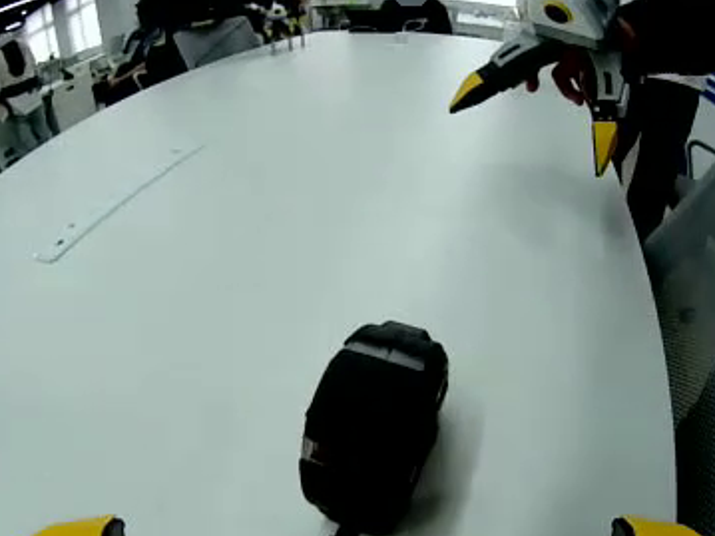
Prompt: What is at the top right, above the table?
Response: It is a robotic gripper with yellow-tipped fingers.

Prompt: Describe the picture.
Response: A dark object and a thin, clear strip lie on a white table in a bright room, with a yellow-tipped gripper at the upper right and people in the background.

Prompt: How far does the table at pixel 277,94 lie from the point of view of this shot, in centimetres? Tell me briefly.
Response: About 80.0 centimeters from the camera.

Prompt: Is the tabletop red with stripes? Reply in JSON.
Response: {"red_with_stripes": false, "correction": "The tabletop is plain white."}

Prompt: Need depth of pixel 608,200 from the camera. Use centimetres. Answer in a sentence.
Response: It's roughly 43.6 centimeters from the lens.

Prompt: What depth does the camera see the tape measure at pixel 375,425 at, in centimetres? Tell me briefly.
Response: Depth: 13.6 centimeters.

